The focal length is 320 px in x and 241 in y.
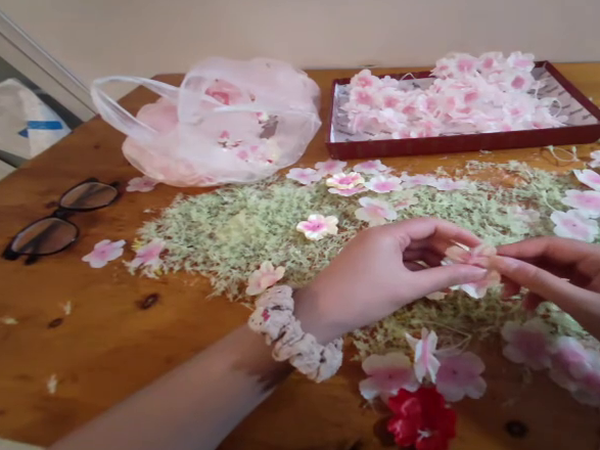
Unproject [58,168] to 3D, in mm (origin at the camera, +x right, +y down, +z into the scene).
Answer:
(-333, -111, 532)

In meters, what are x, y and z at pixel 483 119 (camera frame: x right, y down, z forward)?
(0.219, -0.168, 0.333)

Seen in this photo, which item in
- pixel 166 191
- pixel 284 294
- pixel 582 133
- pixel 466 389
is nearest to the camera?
pixel 284 294

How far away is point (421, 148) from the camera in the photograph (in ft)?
1.163

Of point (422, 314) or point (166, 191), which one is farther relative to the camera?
point (166, 191)

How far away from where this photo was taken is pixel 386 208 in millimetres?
308

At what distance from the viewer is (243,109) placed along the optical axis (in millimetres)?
314

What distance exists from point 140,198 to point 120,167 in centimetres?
8.8

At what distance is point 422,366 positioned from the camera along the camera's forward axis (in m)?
0.207

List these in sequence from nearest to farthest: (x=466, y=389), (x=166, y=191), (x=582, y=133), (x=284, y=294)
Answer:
(x=284, y=294) → (x=466, y=389) → (x=582, y=133) → (x=166, y=191)

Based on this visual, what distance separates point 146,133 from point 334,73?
0.386 m

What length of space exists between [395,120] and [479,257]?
270 mm

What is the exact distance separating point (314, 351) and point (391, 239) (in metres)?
0.087

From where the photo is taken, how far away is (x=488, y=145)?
33.2 cm

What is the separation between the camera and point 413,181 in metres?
0.334

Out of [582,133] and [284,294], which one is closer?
[284,294]

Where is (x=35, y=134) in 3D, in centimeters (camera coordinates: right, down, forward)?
(-70.0, -33.6, 101.8)

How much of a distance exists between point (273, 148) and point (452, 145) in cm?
22.4

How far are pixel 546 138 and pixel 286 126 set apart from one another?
334mm

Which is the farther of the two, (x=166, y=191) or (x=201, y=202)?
(x=166, y=191)

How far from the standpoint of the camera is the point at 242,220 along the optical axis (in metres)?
0.352

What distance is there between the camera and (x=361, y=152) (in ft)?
1.240

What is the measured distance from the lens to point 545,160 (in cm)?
31.2
